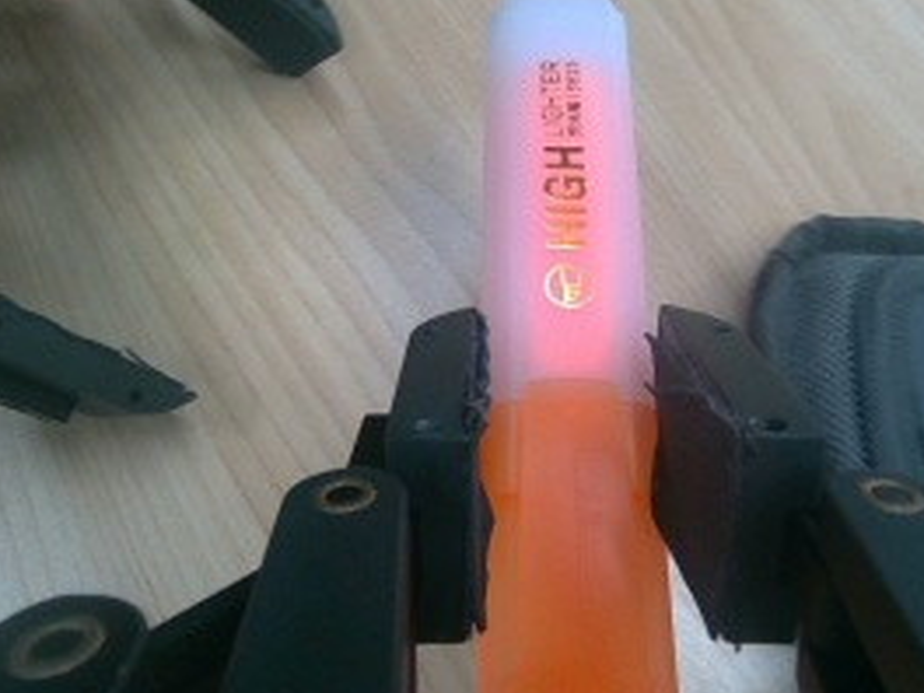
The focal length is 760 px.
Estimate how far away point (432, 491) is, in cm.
7.1
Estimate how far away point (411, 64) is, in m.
0.204
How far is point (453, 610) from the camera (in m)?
0.073
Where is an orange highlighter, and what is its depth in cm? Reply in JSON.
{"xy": [579, 638], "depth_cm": 7.7}
